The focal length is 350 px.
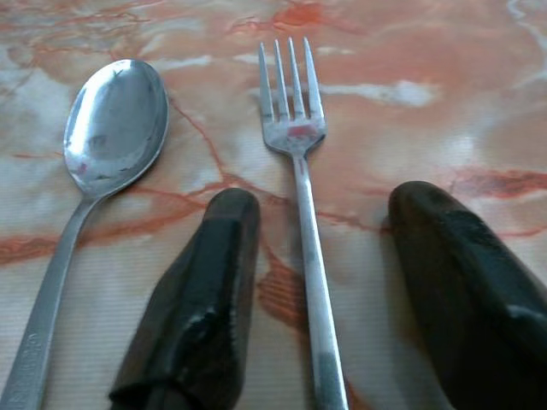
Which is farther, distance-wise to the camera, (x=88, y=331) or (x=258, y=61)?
(x=258, y=61)

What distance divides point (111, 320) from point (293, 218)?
0.059m

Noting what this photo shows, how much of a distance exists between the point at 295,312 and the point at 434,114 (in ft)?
0.297

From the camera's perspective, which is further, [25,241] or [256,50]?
[256,50]

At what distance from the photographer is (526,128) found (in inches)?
4.63

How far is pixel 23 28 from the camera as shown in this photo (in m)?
0.212

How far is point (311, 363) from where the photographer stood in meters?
0.082

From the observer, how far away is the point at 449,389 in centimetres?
7.1

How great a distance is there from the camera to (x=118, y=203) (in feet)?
0.387

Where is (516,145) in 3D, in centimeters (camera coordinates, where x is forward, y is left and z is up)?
(11.4, -8.3, 1.9)

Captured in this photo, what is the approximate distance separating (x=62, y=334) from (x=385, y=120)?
124mm

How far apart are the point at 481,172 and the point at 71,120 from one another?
14.7 cm

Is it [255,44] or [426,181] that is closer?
[426,181]

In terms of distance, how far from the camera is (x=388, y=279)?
0.298ft

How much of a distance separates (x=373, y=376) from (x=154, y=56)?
17.0 cm

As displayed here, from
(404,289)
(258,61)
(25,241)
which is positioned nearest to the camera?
(404,289)

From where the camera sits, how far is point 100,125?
0.125 metres

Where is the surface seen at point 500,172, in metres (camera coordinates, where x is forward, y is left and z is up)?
(0.109, -0.074, 0.010)

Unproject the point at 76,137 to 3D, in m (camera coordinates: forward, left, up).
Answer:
(0.125, 0.071, 0.024)

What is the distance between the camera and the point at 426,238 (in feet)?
0.264

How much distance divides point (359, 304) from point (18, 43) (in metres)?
0.236

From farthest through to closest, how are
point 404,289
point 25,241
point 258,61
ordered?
point 258,61 > point 25,241 > point 404,289

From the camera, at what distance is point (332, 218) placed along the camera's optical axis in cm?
10.5
